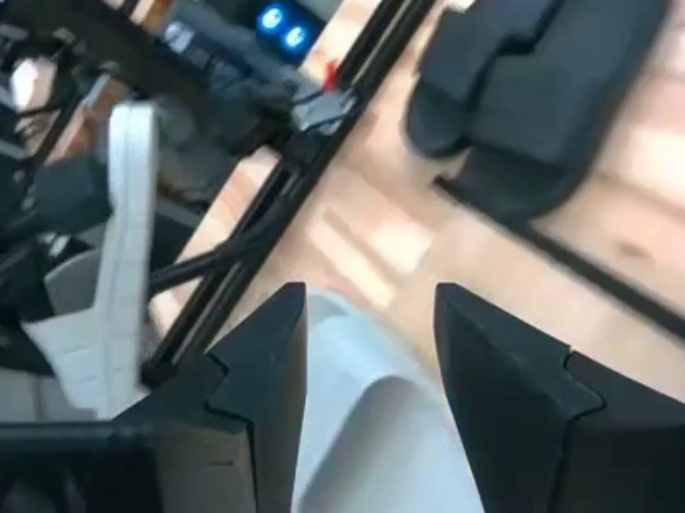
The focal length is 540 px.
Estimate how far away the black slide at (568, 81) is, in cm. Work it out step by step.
Actual size ≈ 9.0 cm
Opposite edges: (520, 56), (618, 108)
Size in pixels = sqrt((618 - 520)^2 + (108 - 56)^2) = 111 px
Depth = focal length * actual size / size in pixels = 540 * 9.0 / 111 = 43.8 cm
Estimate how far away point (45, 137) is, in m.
1.650
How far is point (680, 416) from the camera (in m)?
0.058
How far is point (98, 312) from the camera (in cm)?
34.4
